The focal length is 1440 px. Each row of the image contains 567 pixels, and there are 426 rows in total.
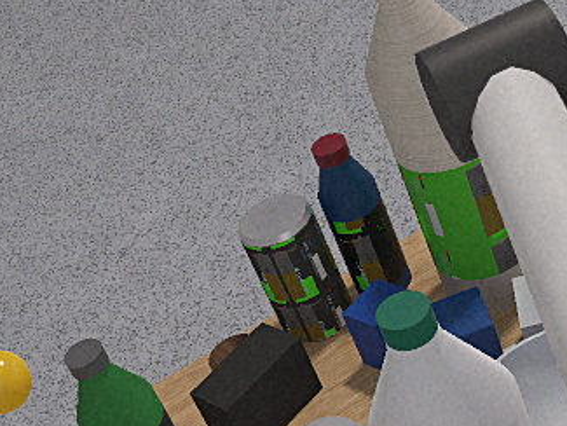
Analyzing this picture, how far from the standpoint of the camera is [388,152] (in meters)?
2.607

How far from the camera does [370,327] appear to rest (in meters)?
1.159

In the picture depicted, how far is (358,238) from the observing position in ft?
4.011

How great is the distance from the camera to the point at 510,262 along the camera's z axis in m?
1.178

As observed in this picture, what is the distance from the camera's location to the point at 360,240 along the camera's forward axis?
1224mm

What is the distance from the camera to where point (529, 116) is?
0.610 meters
